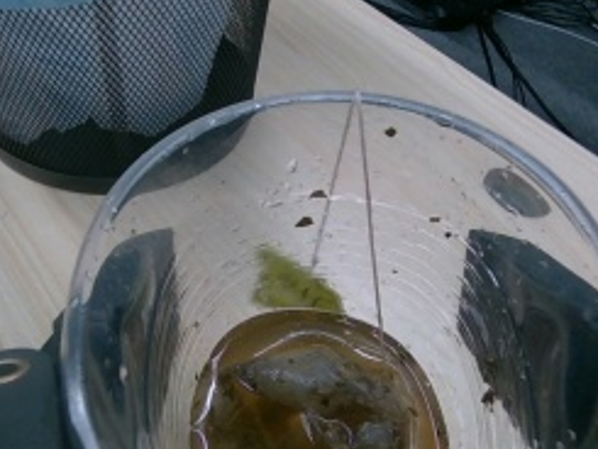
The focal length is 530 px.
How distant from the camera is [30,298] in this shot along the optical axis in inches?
10.46

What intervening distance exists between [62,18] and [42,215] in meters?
0.125

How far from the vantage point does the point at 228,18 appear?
0.268 meters

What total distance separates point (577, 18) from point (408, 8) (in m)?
0.641

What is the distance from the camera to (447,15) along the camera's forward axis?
5.393 ft

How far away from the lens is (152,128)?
293 mm

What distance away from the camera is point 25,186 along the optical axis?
312 mm

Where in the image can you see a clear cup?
(360, 316)

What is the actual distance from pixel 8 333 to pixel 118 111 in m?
0.124

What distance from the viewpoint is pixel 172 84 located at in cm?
27.2

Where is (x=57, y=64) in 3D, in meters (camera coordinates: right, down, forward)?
(-0.112, -0.074, 0.240)

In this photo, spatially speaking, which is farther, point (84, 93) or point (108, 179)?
point (108, 179)

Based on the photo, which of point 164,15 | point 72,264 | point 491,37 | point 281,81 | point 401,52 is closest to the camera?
point 164,15

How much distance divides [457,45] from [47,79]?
1606mm

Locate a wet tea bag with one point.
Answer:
[299,379]

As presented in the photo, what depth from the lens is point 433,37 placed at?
5.462ft

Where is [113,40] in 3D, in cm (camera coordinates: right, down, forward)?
(-8.3, -8.2, 23.2)

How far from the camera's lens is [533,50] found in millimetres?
1713

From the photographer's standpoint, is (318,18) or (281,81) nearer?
(281,81)
